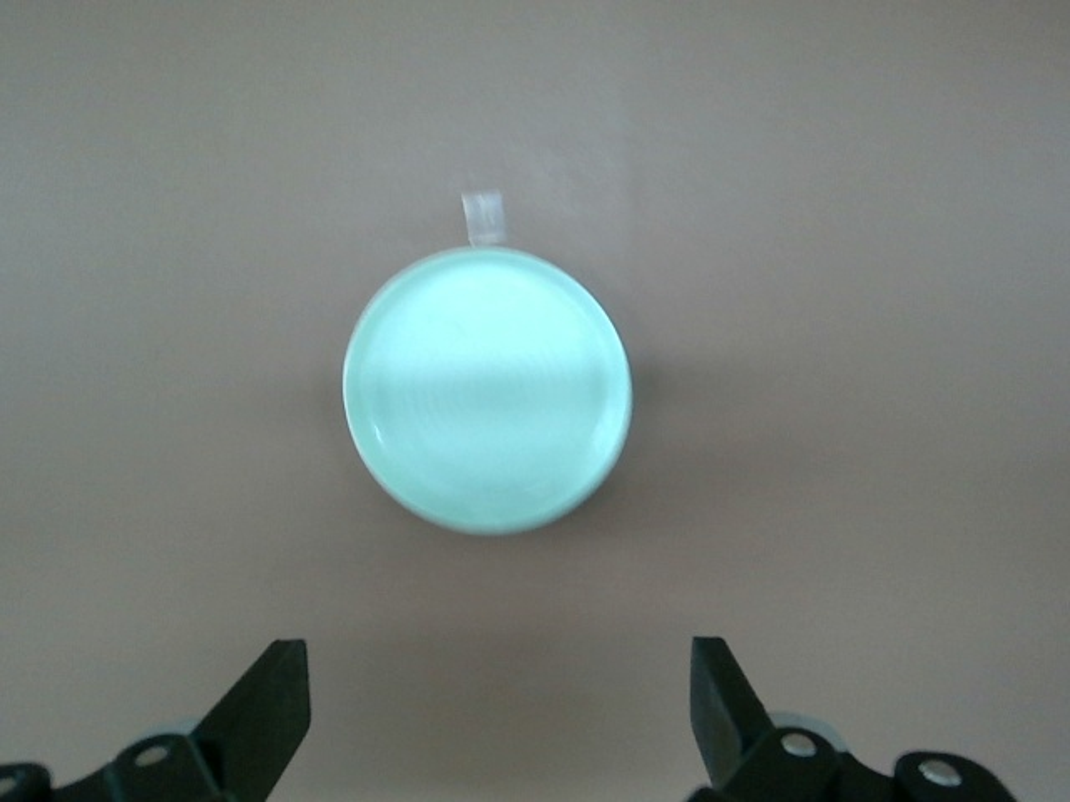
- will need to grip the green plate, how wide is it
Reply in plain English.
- Around 19.2 cm, I'd say.
